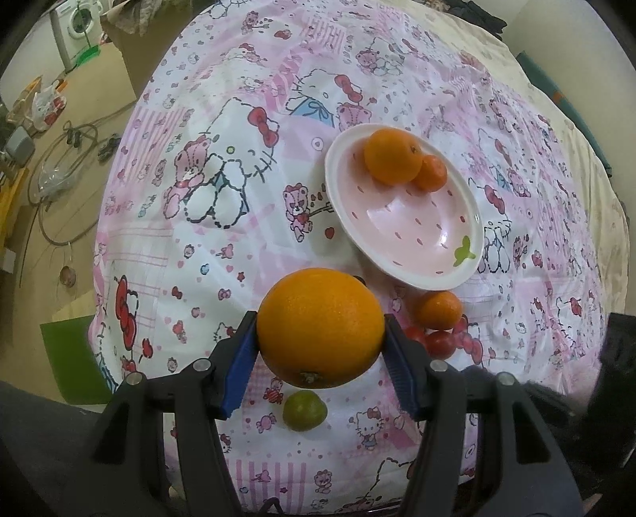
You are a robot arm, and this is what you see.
> Determine whether the mandarin @ (x=318, y=322) is wider than 2.4 cm. Yes or no?
yes
> Work out how far the mandarin @ (x=318, y=322) is from the camera's viewpoint. Answer in centimetres.
9.0 cm
> Which sits closer to the camera, the cloth @ (x=235, y=123) or the plate, in this frame?
the cloth
